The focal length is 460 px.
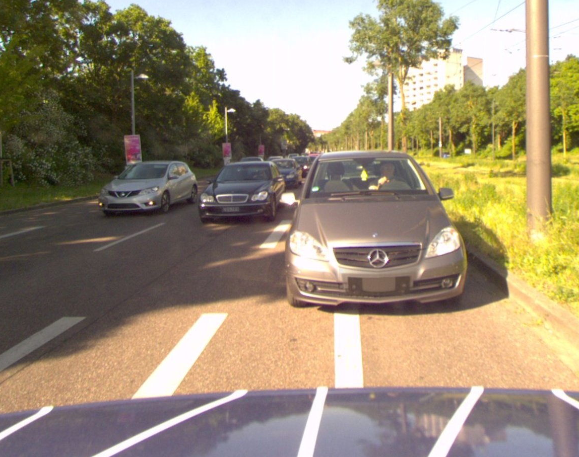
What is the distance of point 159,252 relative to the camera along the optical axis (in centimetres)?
862

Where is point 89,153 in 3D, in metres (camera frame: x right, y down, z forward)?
(-11.06, -4.33, 26.29)

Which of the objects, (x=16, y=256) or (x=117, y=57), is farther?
(x=117, y=57)

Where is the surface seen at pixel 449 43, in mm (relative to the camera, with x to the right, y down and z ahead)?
(5975, -6801, 15728)

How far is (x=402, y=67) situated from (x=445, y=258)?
1557 cm

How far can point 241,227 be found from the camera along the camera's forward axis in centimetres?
1101

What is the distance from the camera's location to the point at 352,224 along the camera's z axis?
4585mm

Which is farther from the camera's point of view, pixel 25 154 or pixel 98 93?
pixel 98 93

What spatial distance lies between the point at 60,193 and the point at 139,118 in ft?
37.5

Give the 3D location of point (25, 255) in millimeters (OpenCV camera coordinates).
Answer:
(-4753, 431, 8937)

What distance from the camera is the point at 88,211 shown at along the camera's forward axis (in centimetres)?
1598

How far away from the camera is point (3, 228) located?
12649mm

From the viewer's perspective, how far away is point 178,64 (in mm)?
29220

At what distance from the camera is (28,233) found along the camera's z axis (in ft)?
37.9

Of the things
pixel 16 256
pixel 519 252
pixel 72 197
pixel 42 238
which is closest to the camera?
pixel 519 252

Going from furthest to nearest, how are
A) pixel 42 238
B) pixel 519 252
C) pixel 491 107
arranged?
pixel 491 107
pixel 42 238
pixel 519 252

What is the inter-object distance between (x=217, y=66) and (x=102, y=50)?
2906 cm

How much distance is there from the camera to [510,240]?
659cm

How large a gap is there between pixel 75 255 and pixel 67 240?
1.74 metres

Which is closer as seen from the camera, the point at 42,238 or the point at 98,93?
the point at 42,238

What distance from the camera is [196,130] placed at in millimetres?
40546

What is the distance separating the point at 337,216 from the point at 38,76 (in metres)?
19.8

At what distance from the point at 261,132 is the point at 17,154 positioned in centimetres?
4342
